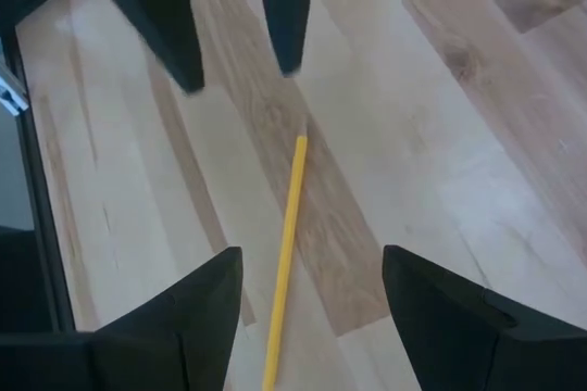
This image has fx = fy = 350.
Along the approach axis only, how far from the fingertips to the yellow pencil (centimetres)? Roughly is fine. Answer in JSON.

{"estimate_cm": 13}

